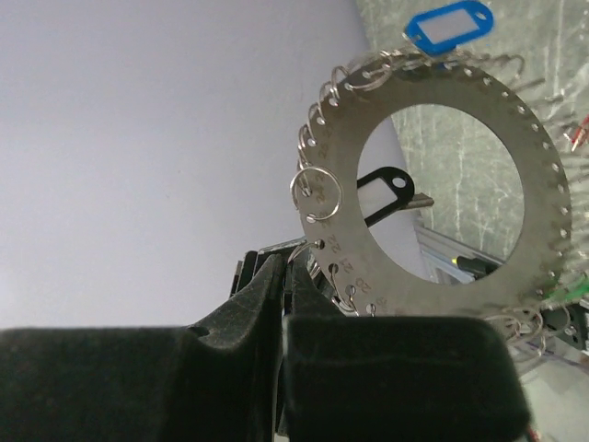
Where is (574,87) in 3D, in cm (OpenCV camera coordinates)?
(25.9, -12.4, 33.9)

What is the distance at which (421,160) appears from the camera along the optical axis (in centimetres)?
66.3

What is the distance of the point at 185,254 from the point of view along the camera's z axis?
2.316 feet

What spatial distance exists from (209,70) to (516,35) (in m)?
0.48

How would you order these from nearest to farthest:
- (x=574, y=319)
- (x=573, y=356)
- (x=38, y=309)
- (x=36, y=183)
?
(x=574, y=319)
(x=573, y=356)
(x=36, y=183)
(x=38, y=309)

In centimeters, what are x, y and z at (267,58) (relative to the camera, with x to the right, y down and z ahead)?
(-6.2, -29.3, 66.2)

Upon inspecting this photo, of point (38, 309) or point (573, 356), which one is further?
point (38, 309)

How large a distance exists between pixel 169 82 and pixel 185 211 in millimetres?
233

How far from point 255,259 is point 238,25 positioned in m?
0.55

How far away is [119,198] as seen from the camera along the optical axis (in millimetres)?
654

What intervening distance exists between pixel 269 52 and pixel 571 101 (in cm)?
48.7

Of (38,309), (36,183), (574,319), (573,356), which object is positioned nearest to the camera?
(574,319)

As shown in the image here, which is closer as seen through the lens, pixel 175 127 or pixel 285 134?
pixel 175 127

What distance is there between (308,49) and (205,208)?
35.8cm

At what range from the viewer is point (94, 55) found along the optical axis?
0.60m

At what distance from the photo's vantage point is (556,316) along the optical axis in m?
0.49

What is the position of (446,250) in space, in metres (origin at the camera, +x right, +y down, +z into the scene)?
(0.285, 0.064, 0.707)

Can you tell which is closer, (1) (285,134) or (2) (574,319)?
(2) (574,319)

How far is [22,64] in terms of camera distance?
578mm

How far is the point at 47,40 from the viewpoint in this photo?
58.0 centimetres

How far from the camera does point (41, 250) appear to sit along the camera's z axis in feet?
2.11

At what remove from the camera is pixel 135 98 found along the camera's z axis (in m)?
0.63

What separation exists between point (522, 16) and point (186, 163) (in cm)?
54.4
